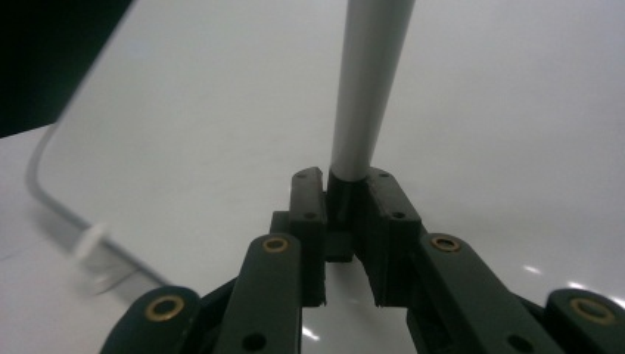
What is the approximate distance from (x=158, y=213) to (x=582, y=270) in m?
0.169

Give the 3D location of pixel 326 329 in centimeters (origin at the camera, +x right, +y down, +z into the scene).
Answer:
(0.5, 5.2, 10.9)

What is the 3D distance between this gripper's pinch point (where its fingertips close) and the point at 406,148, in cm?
3.3

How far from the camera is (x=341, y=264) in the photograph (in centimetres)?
9.5

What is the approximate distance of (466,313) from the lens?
5.1 centimetres

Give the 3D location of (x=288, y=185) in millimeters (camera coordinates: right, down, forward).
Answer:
(-10, 4, 137)

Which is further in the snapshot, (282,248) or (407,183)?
(407,183)

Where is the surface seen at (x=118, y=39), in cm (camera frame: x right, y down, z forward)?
(-15.1, -10.7, 24.8)

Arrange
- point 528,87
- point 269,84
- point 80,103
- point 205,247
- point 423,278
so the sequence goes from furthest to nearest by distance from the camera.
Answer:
point 80,103, point 269,84, point 205,247, point 528,87, point 423,278

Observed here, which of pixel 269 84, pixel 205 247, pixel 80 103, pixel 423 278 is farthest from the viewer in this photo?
pixel 80 103

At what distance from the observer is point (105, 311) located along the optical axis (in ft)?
0.554

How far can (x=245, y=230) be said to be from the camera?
0.137 metres

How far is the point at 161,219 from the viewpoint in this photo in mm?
159

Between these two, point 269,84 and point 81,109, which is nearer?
point 269,84

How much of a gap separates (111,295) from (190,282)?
0.243ft

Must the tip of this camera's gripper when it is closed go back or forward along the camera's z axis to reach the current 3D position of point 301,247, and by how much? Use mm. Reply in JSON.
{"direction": "back", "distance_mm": 36}

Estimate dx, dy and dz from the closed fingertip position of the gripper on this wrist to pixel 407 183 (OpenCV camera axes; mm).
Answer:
(26, -4, 4)

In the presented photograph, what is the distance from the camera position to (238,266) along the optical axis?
0.420 ft

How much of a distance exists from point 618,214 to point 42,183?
29.7 cm

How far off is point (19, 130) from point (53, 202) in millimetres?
278

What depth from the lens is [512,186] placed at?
0.335 feet

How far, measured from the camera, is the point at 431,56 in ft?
0.431

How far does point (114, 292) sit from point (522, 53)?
227 millimetres

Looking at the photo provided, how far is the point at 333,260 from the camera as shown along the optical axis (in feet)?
0.312

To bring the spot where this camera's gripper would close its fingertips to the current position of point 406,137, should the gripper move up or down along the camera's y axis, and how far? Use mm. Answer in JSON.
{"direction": "up", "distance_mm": 21}

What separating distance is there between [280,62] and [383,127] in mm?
71

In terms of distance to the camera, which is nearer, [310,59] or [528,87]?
[528,87]
